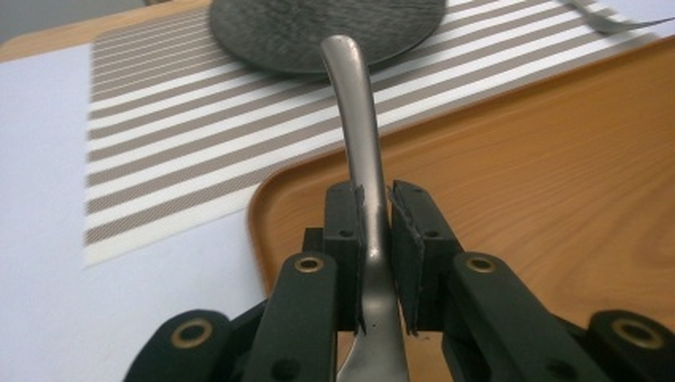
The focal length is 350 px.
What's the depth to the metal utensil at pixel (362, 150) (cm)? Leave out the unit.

10.2

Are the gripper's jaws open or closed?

Closed around a utensil

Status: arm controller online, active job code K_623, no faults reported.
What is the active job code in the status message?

The active job code is K_623.

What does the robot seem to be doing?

Moving a utensil at a table setting

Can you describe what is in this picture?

A dark gripper holds a shiny metal utensil upright near the corner of a brown wood-grain tray. Behind it, a dark round plate sits on a striped placemat on a white surface. Part of another metal utensil is visible at the upper right.

